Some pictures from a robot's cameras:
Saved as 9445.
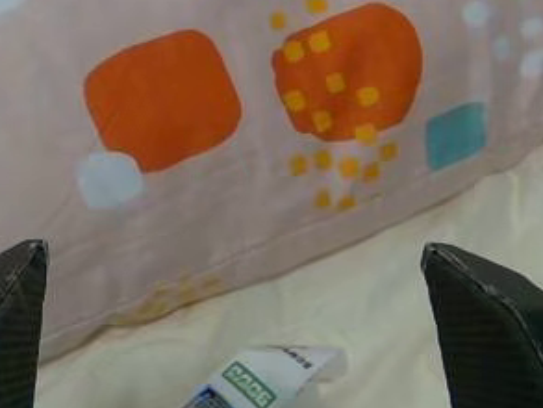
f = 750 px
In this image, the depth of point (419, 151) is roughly 36 cm.
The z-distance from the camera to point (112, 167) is 28 cm.
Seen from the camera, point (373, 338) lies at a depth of 36 cm.
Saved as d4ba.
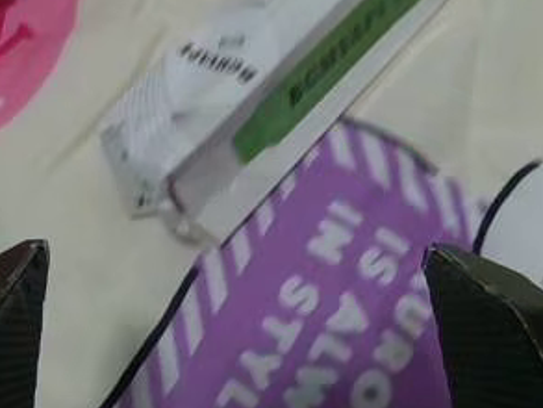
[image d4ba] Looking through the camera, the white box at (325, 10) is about 19 cm away.
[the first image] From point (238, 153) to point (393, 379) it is 13 cm.
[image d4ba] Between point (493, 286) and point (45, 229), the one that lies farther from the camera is point (45, 229).
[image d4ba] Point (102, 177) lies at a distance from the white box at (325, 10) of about 7 cm.
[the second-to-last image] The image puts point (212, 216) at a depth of 31 cm.
